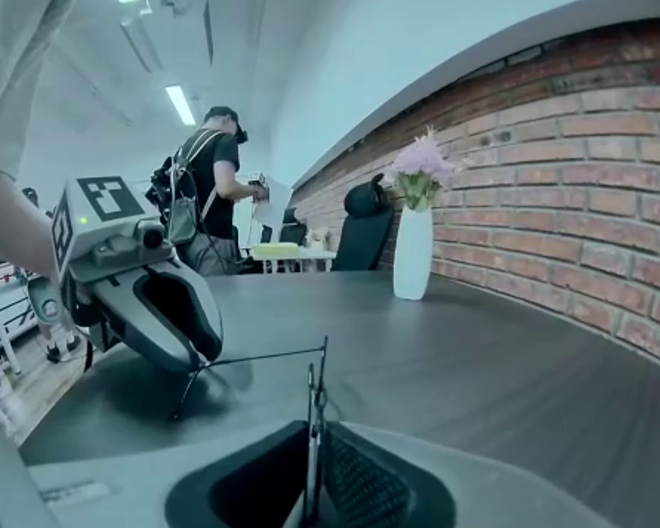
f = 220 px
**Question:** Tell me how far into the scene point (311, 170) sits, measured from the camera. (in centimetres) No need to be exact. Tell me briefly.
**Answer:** In camera coordinates, point (311, 170) has a depth of 204 cm.

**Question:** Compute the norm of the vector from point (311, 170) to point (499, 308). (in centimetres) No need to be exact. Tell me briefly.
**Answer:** Point (311, 170) and point (499, 308) are 194 cm apart.

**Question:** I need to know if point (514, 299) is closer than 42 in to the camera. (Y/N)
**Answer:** Y

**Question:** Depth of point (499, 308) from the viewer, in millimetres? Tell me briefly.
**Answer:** Relative to the camera, point (499, 308) sits at a depth of 436 mm.

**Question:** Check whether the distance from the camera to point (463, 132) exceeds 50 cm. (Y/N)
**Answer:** Y

